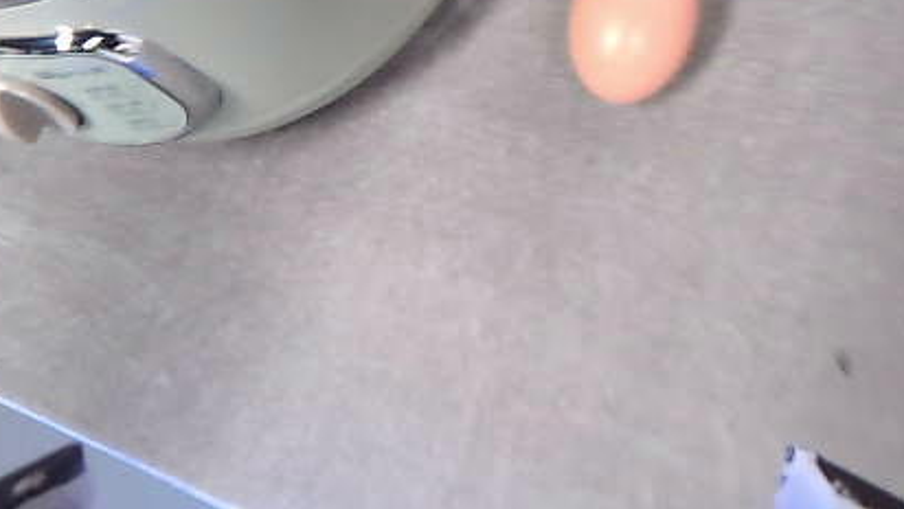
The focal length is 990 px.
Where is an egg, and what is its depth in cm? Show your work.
Position in the image: (635, 7)
Edge pixels: (569, 18), (698, 18)
Size in pixels = 698 - 569 = 129 px
Actual size ≈ 4.4 cm
Distance = focal length × actual size / size in pixels = 990 × 4.4 / 129 = 33.8 cm
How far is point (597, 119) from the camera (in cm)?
36.6
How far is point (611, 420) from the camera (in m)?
0.339
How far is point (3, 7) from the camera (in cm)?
29.1
